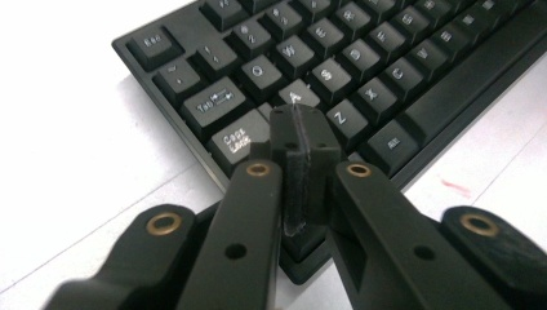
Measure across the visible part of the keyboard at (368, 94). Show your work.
True size: about 16.1 cm
Opposite edges: (147, 94), (499, 94)
Apparent size = 499 - 147 = 352 px
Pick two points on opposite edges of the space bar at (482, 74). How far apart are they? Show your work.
True size: about 1.6 cm
Opposite edges: (468, 58), (490, 83)
Apparent size = sqrt((490 - 468)^2 + (83 - 58)^2) = 33 px
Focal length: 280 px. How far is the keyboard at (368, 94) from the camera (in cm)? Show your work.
Depth = focal length * true size / apparent size = 280 * 16.1 / 352 = 12.8 cm
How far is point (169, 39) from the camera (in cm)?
12.5
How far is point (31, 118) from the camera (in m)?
0.124
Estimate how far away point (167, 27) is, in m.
0.127
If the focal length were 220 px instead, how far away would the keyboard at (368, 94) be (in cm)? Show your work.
Depth = focal length * true size / apparent size = 220 * 16.1 / 352 = 10.1 cm
